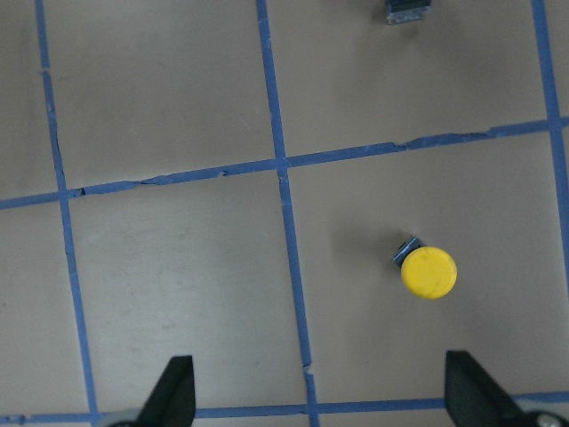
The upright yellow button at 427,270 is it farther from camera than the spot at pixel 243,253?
No
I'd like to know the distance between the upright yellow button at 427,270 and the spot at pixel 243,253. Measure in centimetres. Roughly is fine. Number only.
18
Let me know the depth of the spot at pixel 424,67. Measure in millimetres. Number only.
368
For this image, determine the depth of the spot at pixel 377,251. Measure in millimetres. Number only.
383
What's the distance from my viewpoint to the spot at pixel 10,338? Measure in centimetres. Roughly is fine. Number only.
46
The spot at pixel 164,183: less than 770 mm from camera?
Yes
